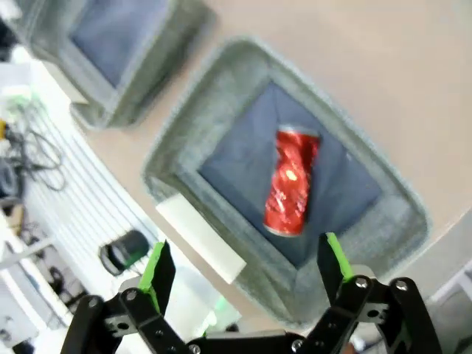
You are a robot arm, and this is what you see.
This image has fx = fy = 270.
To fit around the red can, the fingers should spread 4.7 centimetres.
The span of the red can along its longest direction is 12.7 centimetres.
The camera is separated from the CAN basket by 35.3 centimetres.
